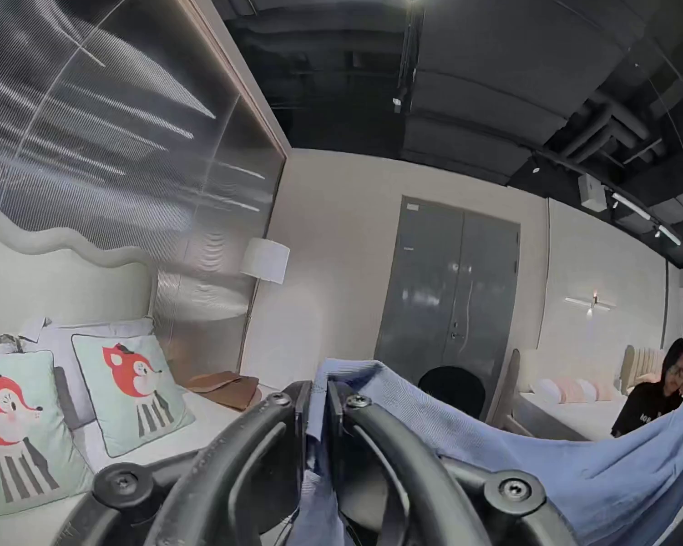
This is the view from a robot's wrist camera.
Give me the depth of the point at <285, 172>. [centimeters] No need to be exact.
289 centimeters
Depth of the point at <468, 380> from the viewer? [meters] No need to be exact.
1.60 meters
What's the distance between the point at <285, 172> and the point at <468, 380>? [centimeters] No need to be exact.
281 centimeters
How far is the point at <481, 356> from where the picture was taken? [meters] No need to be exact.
2.46 meters
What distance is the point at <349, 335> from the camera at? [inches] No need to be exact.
101 inches
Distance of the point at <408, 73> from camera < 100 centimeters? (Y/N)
N
